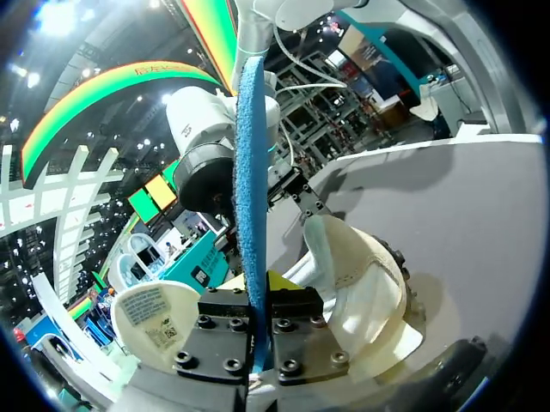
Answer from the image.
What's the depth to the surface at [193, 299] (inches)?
5 in
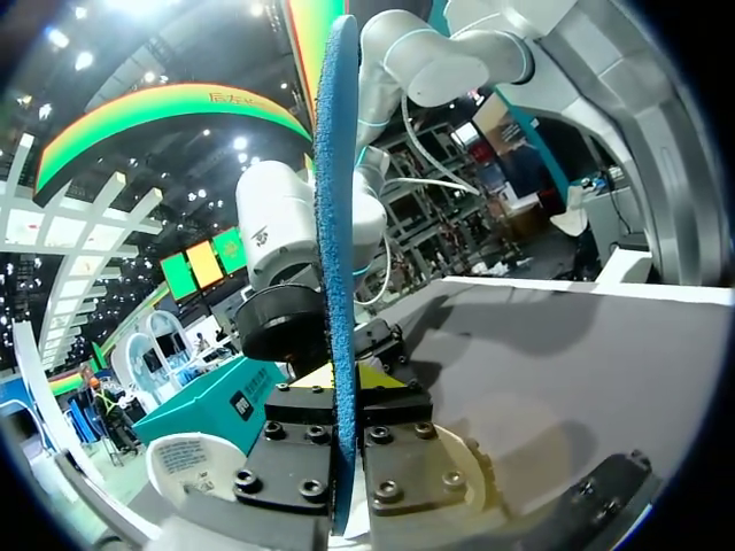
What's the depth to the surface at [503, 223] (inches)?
97 in
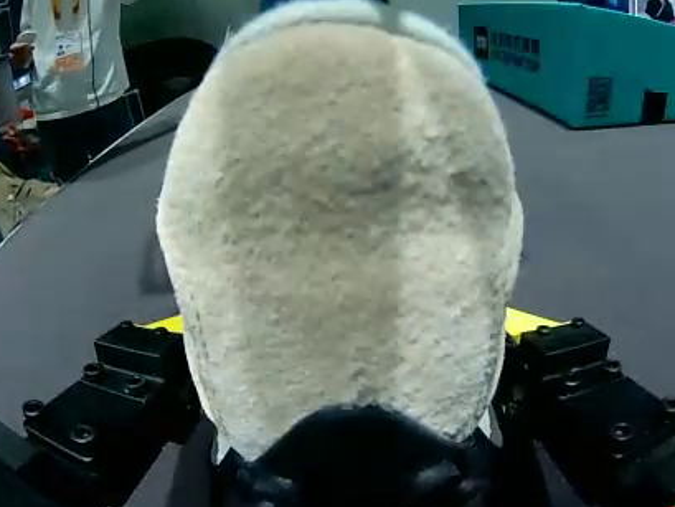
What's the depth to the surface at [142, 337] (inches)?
3 in
